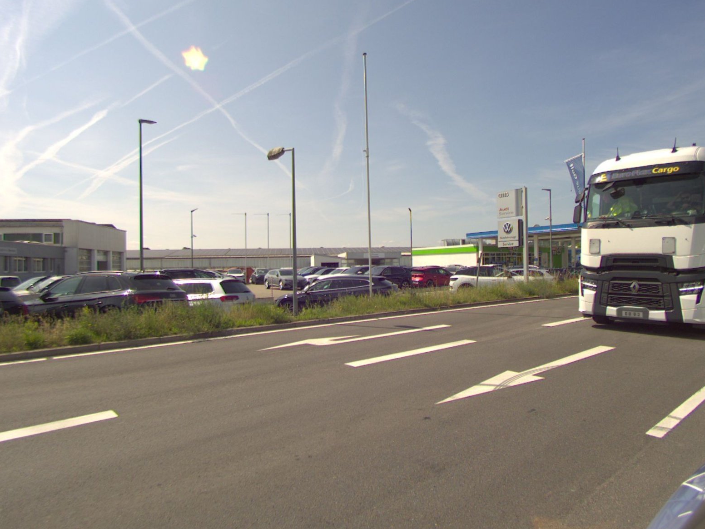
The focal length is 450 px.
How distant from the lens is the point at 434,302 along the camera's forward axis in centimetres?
1389

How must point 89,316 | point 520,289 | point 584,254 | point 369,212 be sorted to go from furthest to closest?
point 520,289
point 369,212
point 584,254
point 89,316

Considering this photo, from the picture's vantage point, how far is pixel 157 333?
8234 millimetres

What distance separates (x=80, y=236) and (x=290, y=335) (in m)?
48.1

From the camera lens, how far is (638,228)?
961 cm

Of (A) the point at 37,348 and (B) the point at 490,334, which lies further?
(B) the point at 490,334

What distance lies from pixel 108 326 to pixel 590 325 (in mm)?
10110

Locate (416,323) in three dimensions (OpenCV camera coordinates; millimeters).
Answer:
(1494, 1330, 10627)

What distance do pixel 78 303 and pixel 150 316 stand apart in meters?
2.35

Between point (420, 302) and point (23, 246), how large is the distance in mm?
40838

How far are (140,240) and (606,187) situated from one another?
678 inches

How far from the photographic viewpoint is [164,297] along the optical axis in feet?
30.9

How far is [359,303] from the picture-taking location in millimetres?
12240

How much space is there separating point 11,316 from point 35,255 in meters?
41.6

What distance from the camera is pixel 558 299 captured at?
1731cm

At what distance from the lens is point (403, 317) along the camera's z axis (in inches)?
459

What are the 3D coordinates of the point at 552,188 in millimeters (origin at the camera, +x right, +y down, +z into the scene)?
(18069, -6620, 41461)

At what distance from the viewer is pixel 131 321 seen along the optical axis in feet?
26.9

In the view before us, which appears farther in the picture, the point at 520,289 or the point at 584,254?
the point at 520,289

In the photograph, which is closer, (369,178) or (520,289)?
(369,178)

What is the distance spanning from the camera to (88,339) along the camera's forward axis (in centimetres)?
752

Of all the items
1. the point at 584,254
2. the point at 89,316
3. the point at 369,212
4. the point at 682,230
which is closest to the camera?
the point at 89,316

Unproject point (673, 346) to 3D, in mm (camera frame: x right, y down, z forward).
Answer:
(5552, 1368, 8058)
